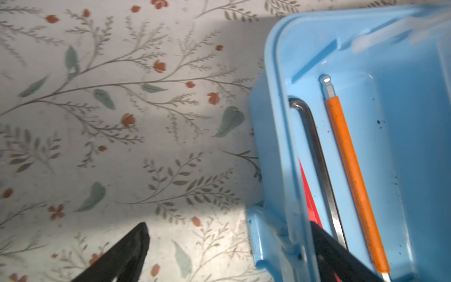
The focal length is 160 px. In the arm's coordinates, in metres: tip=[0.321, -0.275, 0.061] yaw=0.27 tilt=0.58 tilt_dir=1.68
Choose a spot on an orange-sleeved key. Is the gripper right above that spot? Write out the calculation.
Orange-sleeved key: at (351, 171)
Spot straight below the gripper: (218, 207)
Error right in the picture ~ 0.126 m
Error up in the picture ~ 0.031 m
Picture right, in the arm's axes = (cos(yaw), sin(yaw)) = (cos(0.27), sin(0.27)) = (0.964, 0.267)
Picture up, in the arm's axes = (-sin(yaw), cos(yaw)) = (-0.267, 0.964)
Move = error right * picture right + error up * picture up = 0.126 * (0.964, 0.267) + 0.031 * (-0.267, 0.964) = (0.113, 0.064) m
New position = tip + move = (0.321, -0.275) + (0.113, 0.064) = (0.434, -0.211) m
Distance to move = sqrt(0.113**2 + 0.064**2) = 0.130 m
Lined up (within 0.02 m)? 0.130 >= 0.02, so no
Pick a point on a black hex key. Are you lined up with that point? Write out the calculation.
Black hex key: at (315, 151)
Spot straight below the gripper: (218, 207)
Error right in the picture ~ 0.090 m
Error up in the picture ~ 0.049 m
Picture right, in the arm's axes = (cos(yaw), sin(yaw)) = (cos(0.27), sin(0.27)) = (0.964, 0.267)
Picture up, in the arm's axes = (-sin(yaw), cos(yaw)) = (-0.267, 0.964)
Move = error right * picture right + error up * picture up = 0.090 * (0.964, 0.267) + 0.049 * (-0.267, 0.964) = (0.074, 0.071) m
New position = tip + move = (0.321, -0.275) + (0.074, 0.071) = (0.395, -0.204) m
Distance to move = sqrt(0.074**2 + 0.071**2) = 0.103 m
Lined up (within 0.02 m)? 0.103 >= 0.02, so no
